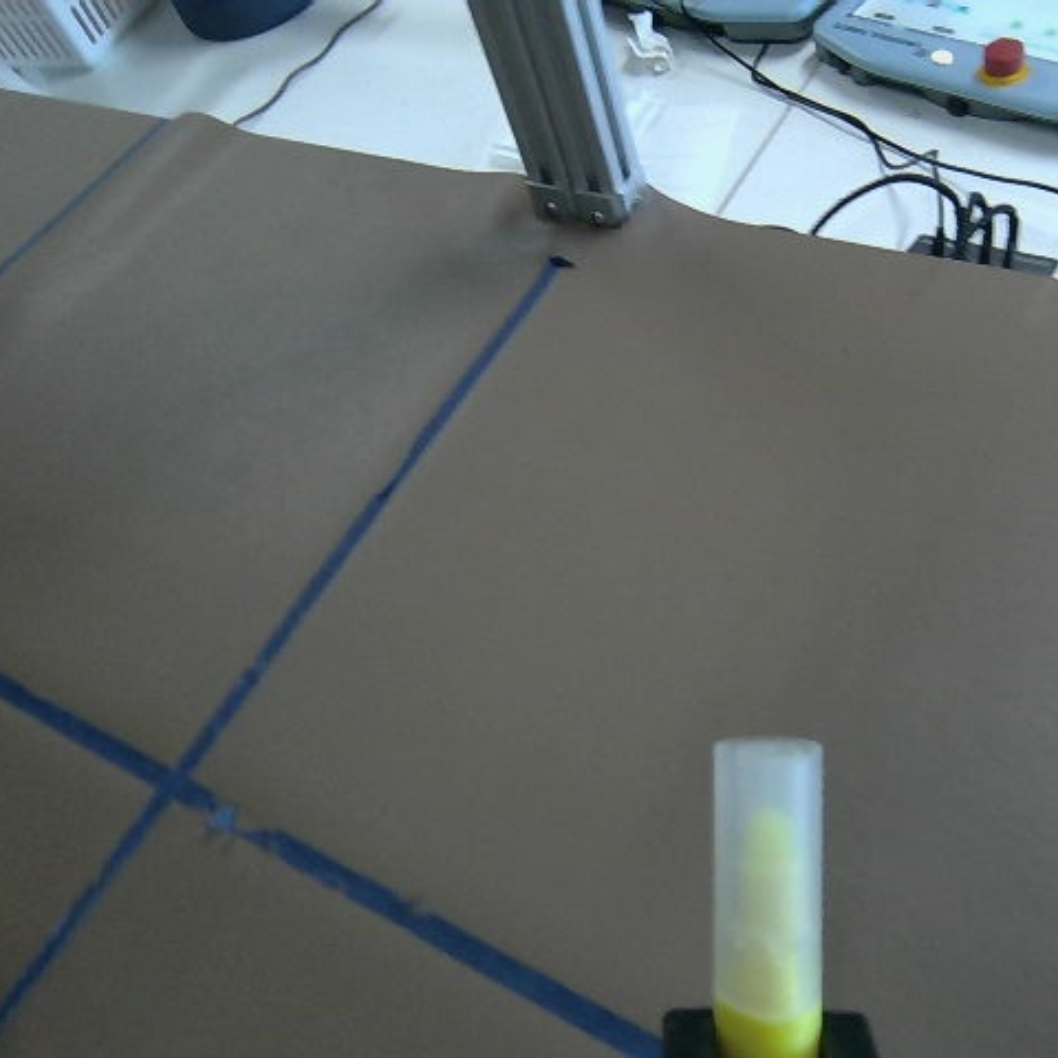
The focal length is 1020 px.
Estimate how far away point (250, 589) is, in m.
0.497
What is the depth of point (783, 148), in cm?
78.3
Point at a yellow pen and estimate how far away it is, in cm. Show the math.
Location: (765, 776)
Edges: (715, 898), (821, 898)
Span in the image = 821 − 715 = 106 px
Physical span ≈ 1.4 cm
Depth = focal length × physical span ÷ span in the image = 1020 × 1.4 ÷ 106 = 13.5 cm
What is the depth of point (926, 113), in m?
0.775
